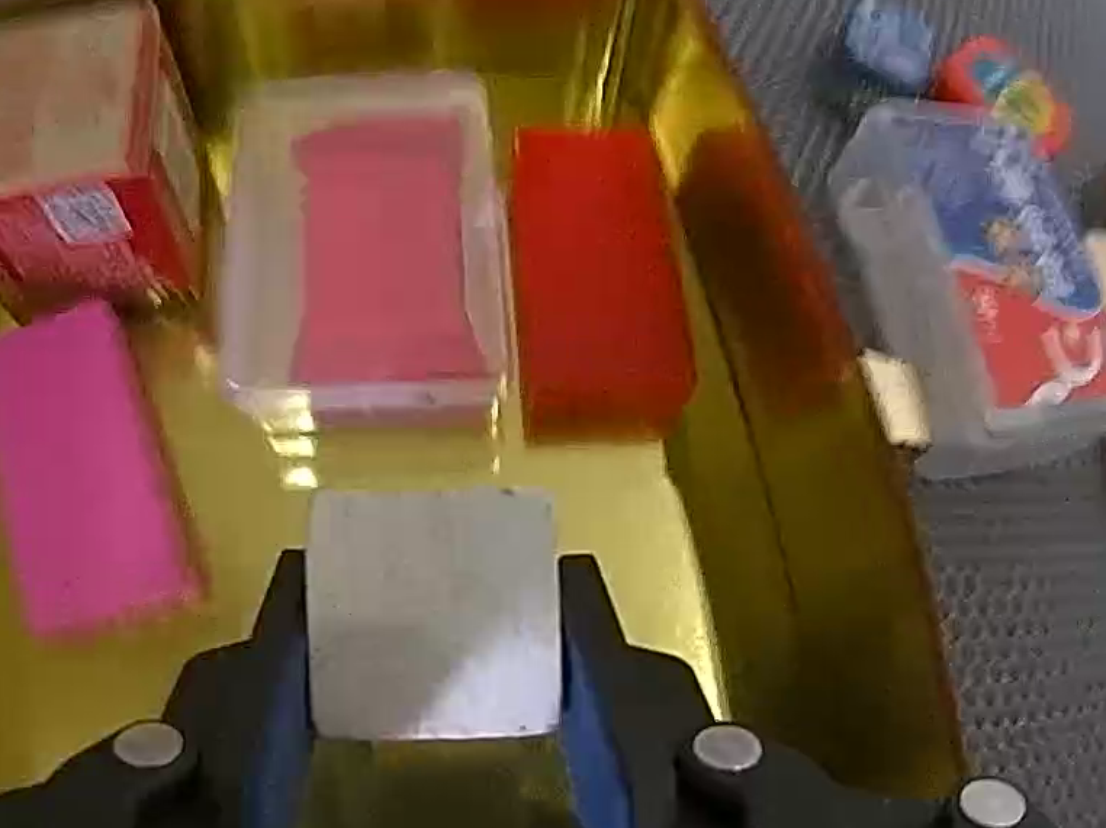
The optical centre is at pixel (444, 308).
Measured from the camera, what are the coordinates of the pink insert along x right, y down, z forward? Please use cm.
(-1.2, -1.7, 17.6)
